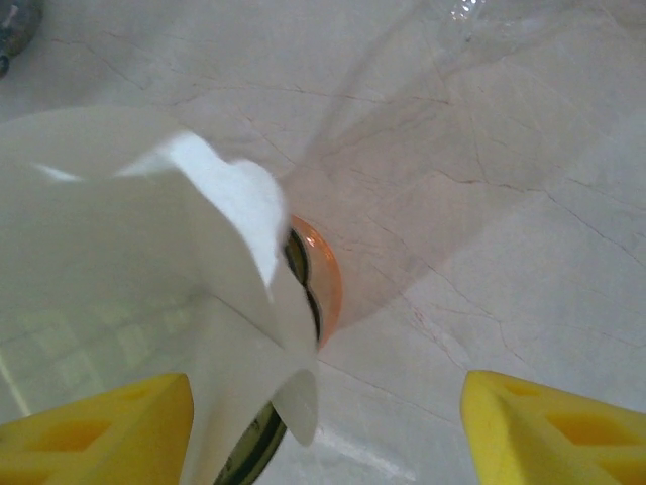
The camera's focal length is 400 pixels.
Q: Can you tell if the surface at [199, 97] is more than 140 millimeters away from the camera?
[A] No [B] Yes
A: [B] Yes
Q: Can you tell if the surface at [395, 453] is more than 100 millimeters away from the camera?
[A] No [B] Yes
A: [B] Yes
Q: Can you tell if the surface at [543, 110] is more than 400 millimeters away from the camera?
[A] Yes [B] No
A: [B] No
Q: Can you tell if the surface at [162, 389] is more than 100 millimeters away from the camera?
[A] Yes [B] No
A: [B] No
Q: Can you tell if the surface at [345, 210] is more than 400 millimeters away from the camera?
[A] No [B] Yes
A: [A] No
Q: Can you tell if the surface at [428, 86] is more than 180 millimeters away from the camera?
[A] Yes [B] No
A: [A] Yes
